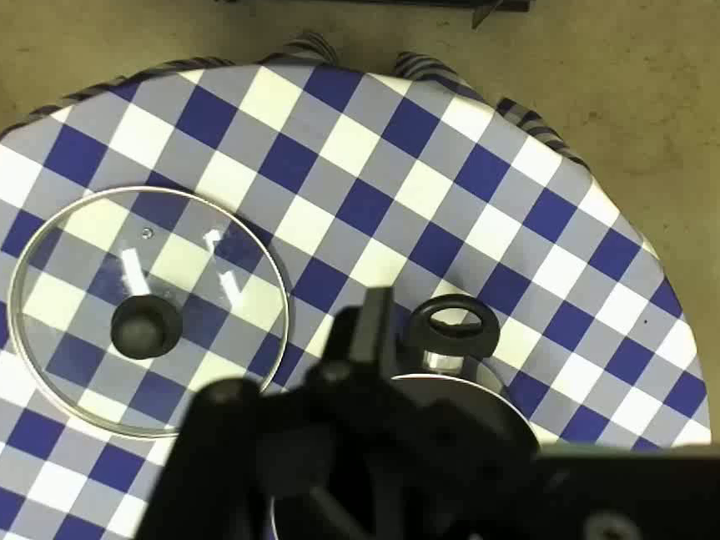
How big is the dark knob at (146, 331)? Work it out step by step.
Physical span ≈ 5.4 cm
Edge pixels: (146, 295), (146, 358)
Span in the image = 358 - 295 = 63 px
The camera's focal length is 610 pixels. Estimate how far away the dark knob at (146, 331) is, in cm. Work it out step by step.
Depth = focal length × physical span / span in the image = 610 × 5.4 / 63 = 52.3 cm
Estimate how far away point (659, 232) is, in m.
1.455
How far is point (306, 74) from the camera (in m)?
0.544
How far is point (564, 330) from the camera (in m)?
0.631
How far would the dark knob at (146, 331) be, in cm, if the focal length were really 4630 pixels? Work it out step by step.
Depth = focal length × physical span / span in the image = 4630 × 5.4 / 63 = 396.9 cm
